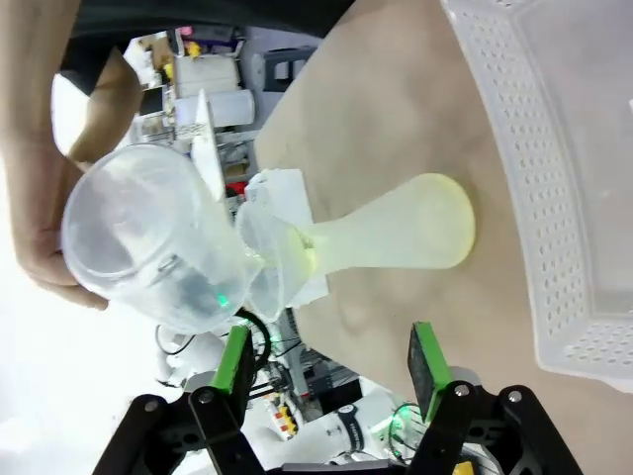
**Question:** Distance of the spot at [431, 414] from the lens in cm?
**Answer:** Approximately 10.0 centimeters.

**Question:** Give me the range from the camera to the spot at [66, 387]. Report lengths in cm.
**Answer:** The camera is 310.7 centimeters from the spot at [66, 387].

**Question:** Now find how far the spot at [375, 117] is from the spot at [66, 387]. Report lengths in cm.
**Answer:** Around 435.8 centimeters, point to point.

**Question:** Depth to the spot at [362, 366], please. Report lengths in cm.
**Answer:** About 66.3 centimeters from the camera.

**Question:** How far from the camera would you say the spot at [500, 427] is in cm?
**Answer:** Approximately 8.6 centimeters.

**Question:** Depth check: is the spot at [61, 94] in front of the spot at [375, 117] from the camera's point of view? Write 1 for yes and 0 for no.
**Answer:** 0

**Question:** Estimate how far from the lens the spot at [396, 128] is. Report lengths in cm.
**Answer:** Maybe 42.2 centimeters.

